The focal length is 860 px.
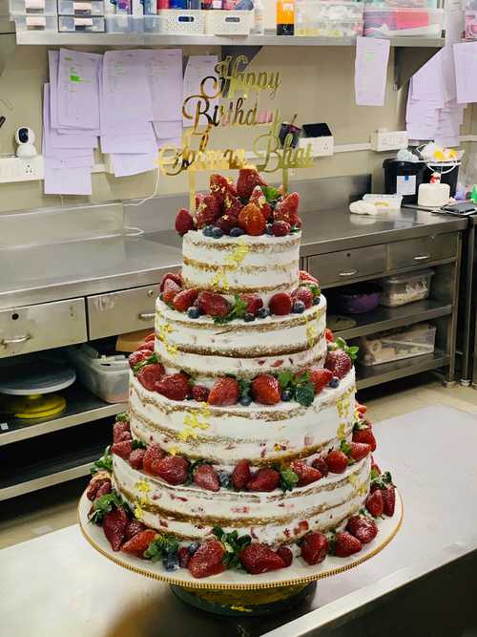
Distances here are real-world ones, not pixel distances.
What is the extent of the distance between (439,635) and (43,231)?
2.36 m

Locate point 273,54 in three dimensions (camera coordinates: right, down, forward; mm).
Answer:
(166, -1256, 4082)

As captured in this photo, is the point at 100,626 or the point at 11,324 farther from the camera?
the point at 11,324

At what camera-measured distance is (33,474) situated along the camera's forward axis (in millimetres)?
2992

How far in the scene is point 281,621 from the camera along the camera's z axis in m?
1.61

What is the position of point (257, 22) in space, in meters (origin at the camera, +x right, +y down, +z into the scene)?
(0.08, -1.29, 3.72)

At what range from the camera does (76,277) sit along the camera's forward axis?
9.70 ft

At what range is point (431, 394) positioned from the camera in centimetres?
433

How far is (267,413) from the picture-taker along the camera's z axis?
151 cm

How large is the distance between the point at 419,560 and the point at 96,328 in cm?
160

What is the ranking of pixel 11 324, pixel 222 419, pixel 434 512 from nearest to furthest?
pixel 222 419
pixel 434 512
pixel 11 324

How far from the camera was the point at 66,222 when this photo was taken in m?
3.50

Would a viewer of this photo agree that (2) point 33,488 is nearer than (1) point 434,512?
No

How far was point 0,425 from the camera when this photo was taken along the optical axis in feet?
9.55

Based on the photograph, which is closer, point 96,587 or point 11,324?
point 96,587

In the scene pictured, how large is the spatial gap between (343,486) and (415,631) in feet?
0.94

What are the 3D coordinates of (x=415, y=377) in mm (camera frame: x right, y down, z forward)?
(947, 316, 4578)

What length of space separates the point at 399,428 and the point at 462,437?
18cm

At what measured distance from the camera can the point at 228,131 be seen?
4.01 metres

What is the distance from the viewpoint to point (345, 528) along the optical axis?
5.32 feet

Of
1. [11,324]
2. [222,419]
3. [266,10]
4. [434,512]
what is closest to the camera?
[222,419]

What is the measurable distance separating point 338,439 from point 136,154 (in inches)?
92.2

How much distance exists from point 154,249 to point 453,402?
1.75m
